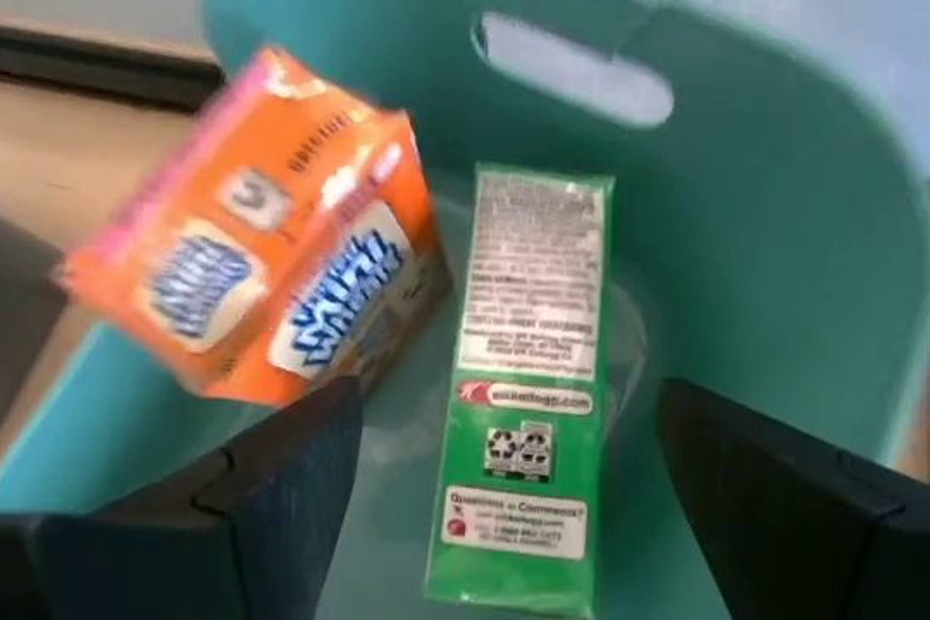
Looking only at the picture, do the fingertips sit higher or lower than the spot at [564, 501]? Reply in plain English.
The fingertips are higher in the picture.

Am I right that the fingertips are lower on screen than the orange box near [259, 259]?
Yes.

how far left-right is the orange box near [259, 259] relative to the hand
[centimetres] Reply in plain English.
It's 5.1 centimetres to the left.

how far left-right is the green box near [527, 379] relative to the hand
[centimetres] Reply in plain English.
About 0.6 centimetres to the right, I think.

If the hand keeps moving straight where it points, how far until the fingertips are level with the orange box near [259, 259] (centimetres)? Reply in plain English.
About 1.2 centimetres, forward only.

